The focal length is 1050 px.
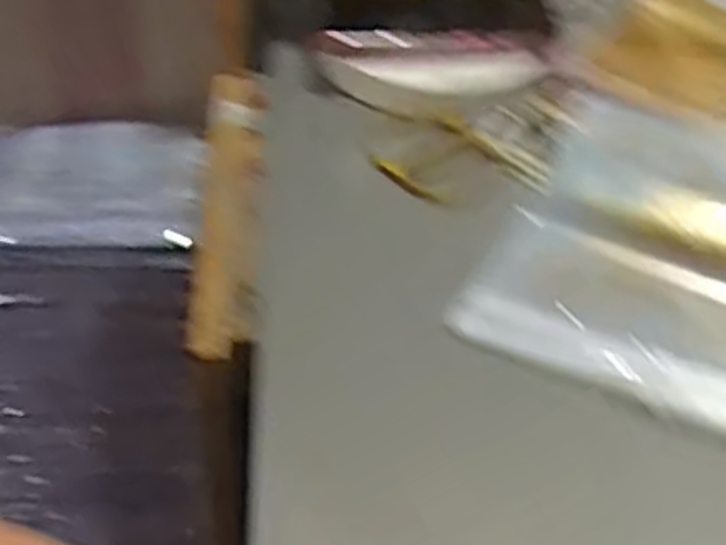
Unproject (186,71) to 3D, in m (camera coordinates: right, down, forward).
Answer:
(-0.138, -0.157, 0.813)

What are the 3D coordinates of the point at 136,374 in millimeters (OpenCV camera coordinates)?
(-164, 74, 759)

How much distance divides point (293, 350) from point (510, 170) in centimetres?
18.3

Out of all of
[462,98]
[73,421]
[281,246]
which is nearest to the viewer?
[281,246]

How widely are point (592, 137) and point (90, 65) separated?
0.384 metres

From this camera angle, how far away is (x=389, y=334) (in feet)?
1.921

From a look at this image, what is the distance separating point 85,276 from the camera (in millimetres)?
685

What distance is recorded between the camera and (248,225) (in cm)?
63.6

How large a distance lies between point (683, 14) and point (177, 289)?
0.388 meters

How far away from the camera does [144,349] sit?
2.427ft

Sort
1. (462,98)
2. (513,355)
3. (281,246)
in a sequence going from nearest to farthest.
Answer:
1. (513,355)
2. (281,246)
3. (462,98)

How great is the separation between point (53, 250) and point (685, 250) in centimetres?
38.7

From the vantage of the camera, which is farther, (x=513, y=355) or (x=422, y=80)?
(x=422, y=80)

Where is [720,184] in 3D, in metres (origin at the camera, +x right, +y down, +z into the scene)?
(0.213, -0.053, 0.638)

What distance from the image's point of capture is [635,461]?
0.556 meters

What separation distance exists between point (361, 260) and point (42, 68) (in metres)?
0.332

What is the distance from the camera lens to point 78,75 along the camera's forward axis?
2.626ft

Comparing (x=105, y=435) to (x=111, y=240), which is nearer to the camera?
(x=111, y=240)

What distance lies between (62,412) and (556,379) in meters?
0.398

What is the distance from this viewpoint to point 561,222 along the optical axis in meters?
0.619

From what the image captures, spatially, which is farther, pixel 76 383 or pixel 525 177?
pixel 76 383

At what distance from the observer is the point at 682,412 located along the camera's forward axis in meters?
0.549

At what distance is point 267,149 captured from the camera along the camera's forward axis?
2.260 ft
